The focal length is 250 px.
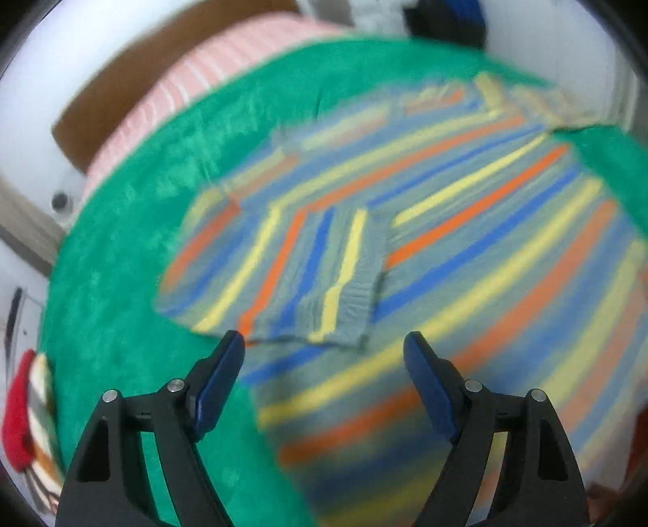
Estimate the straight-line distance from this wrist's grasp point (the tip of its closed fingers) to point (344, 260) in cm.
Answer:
4.9

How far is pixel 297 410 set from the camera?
125 mm

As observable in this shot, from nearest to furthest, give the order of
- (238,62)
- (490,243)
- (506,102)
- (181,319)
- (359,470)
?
(359,470), (490,243), (181,319), (506,102), (238,62)

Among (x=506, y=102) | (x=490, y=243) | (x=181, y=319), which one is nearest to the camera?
(x=490, y=243)

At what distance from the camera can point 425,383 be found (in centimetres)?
8.2

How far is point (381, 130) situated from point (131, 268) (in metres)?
0.335

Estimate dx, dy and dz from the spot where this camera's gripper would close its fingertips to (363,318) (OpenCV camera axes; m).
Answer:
(0.024, -0.007, 0.007)

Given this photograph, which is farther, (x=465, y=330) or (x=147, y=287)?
(x=147, y=287)

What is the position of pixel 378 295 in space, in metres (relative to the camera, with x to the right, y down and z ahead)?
(0.033, 0.016, 0.143)

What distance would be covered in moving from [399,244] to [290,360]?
0.098 m

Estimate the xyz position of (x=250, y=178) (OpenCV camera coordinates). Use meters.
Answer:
(-0.074, -0.094, 0.244)

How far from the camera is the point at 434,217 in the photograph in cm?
15.3

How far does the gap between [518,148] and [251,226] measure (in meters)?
0.255

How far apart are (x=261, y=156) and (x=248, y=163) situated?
0.018 meters

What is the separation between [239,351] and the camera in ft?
0.345

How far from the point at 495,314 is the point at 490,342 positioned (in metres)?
0.016

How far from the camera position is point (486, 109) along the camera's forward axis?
0.194 m

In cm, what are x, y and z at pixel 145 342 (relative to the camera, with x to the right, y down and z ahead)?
(-16.9, 7.2, 18.9)

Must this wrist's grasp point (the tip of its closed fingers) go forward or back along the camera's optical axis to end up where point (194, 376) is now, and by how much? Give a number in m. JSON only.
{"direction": "back", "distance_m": 0.055}

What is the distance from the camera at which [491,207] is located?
14.2cm

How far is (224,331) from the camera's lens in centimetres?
14.8

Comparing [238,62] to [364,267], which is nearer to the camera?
[364,267]

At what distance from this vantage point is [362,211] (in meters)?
0.173

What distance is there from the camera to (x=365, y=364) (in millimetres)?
128

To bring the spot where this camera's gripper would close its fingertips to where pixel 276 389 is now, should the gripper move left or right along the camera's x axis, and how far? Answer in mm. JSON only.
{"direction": "left", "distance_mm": 26}

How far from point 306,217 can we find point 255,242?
0.145 ft

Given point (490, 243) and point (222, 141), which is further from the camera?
point (222, 141)
